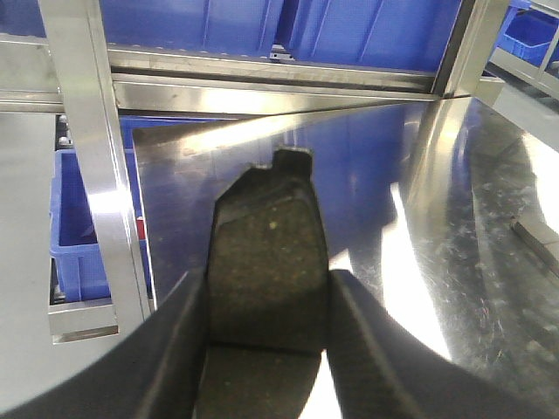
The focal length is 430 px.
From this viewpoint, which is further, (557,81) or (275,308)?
(557,81)

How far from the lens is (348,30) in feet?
2.44

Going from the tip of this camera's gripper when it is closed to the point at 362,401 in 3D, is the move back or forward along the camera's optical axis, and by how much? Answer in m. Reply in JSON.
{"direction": "back", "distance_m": 0.032}

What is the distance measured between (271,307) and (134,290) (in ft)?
2.44

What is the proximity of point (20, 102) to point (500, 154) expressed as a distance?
678 mm

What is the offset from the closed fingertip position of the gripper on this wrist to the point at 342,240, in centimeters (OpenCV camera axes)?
(7.9, 2.4, 34.8)

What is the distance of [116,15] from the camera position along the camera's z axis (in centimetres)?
64.6

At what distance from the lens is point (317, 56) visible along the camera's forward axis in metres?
0.76

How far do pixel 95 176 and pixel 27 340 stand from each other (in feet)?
2.89

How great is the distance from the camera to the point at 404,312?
1.323ft

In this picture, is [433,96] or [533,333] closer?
[533,333]

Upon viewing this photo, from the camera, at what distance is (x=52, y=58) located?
511mm

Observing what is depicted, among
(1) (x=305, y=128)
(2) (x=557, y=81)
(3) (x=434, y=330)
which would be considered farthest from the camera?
(2) (x=557, y=81)

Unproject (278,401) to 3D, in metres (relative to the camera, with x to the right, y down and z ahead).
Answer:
(0.002, 0.058, 0.119)

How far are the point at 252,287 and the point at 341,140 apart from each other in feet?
1.80

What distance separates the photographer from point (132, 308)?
82.8cm

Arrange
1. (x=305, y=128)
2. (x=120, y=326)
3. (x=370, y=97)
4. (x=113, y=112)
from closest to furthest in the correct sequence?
(x=113, y=112) < (x=305, y=128) < (x=370, y=97) < (x=120, y=326)

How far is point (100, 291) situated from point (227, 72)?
0.55 meters

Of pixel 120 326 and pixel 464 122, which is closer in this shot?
pixel 464 122

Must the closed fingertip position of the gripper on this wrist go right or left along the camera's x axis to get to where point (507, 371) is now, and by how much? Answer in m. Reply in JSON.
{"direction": "right", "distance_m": 0.204}

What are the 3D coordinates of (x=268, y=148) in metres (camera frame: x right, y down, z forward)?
(-0.002, -0.059, 0.604)

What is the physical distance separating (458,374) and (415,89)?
79.9cm

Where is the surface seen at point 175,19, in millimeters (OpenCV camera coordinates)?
(-148, -269, 679)

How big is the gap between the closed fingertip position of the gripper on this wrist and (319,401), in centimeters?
26.4

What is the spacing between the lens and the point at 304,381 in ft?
0.39

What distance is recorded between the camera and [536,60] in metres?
2.69

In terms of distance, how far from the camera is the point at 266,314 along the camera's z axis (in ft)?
0.37
